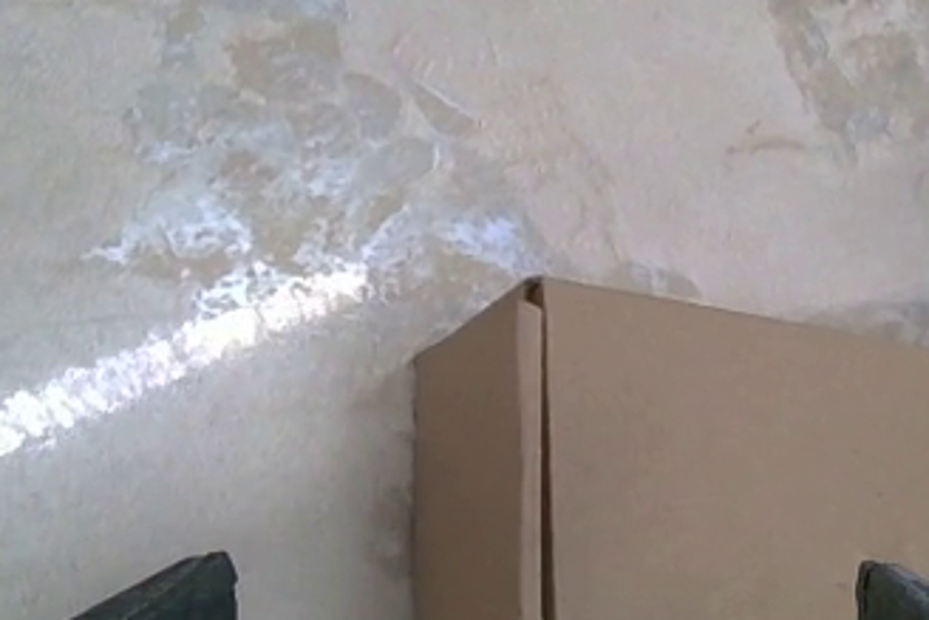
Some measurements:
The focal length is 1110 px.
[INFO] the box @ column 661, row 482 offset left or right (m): 0.021 right
